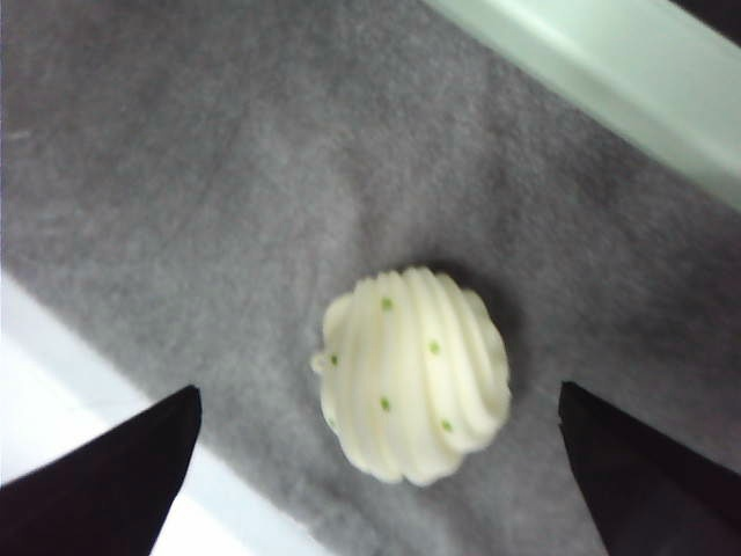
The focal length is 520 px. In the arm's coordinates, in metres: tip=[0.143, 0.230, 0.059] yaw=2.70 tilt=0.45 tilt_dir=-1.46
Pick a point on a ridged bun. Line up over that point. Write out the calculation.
Ridged bun: at (417, 373)
Going straight down, the gripper lands at: (394, 391)
Offset right in the image ≈ 0.006 m
Offset up in the image ≈ 0.004 m
Image right, in the arm's axes = (cos(yaw), sin(yaw)) = (cos(2.70), sin(2.70)) = (-0.904, 0.427)
Image up, in the arm's axes = (-sin(yaw), cos(yaw)) = (-0.427, -0.904)
Move = offset right × image right + offset up × image up = 0.006 × (-0.904, 0.427) + 0.004 × (-0.427, -0.904) = (-0.007, -0.001) m
New position = tip + move = (0.143, 0.230) + (-0.007, -0.001) = (0.136, 0.229) m
Length of the move = √((-0.007)² + (-0.001)²) = 0.007 m
Already lined up (within 0.02 m)? 0.007 < 0.02, so yes
